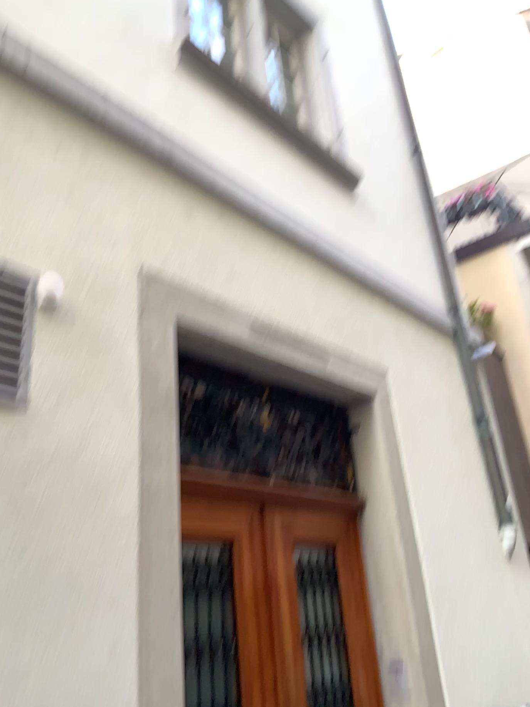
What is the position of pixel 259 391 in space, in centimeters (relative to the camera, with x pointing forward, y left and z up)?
(336, 3, -21)

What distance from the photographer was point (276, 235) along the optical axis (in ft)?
11.8

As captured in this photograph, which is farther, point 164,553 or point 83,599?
point 164,553

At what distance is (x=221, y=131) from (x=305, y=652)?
283cm

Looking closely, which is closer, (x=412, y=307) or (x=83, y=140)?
(x=83, y=140)

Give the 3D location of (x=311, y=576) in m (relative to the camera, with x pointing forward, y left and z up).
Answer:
(3.31, -0.25, -1.19)

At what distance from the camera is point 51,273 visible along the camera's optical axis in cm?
226

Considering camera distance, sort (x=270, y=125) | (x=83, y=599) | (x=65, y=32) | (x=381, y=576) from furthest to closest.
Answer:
(x=270, y=125) → (x=381, y=576) → (x=65, y=32) → (x=83, y=599)

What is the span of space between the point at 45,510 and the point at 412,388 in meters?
2.97

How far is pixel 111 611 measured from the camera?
2011mm

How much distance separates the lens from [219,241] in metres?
3.16

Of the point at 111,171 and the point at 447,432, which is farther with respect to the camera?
the point at 447,432

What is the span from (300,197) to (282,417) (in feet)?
4.79

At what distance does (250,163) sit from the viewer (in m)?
3.66

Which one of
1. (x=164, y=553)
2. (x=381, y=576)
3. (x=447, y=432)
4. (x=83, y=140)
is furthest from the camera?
(x=447, y=432)

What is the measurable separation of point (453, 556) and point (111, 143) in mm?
3114

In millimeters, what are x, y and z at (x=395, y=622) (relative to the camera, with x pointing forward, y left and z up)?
(3331, -697, -1441)

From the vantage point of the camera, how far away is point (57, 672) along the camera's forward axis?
1.81 meters

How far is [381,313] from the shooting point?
4339mm

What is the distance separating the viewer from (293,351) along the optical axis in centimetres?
335

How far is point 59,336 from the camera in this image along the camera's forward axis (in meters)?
2.21

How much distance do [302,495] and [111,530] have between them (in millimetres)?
1391

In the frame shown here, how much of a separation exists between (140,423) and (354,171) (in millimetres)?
3157
